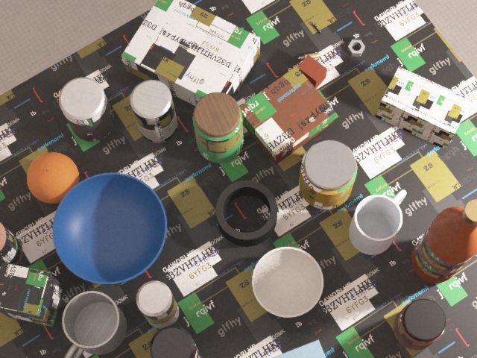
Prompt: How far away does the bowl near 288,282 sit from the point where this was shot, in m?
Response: ~1.5 metres

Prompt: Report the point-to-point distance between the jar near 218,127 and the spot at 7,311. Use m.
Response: ~0.4 metres

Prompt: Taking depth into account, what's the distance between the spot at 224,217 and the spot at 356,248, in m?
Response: ~0.2 metres

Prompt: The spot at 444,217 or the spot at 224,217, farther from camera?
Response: the spot at 224,217

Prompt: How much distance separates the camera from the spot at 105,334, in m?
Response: ~1.5 metres

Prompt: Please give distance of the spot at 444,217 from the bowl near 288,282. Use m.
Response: ~0.3 metres

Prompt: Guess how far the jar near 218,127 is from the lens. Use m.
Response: ~1.4 metres

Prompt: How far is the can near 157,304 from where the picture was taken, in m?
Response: ~1.4 metres

